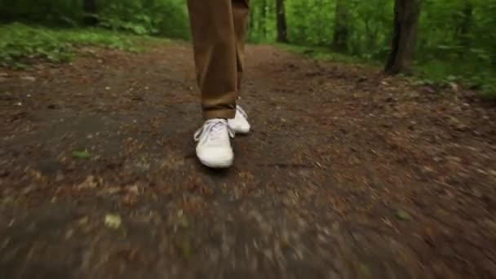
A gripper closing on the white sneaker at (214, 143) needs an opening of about 0.1 m.
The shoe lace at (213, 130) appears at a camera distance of 1.5 m.
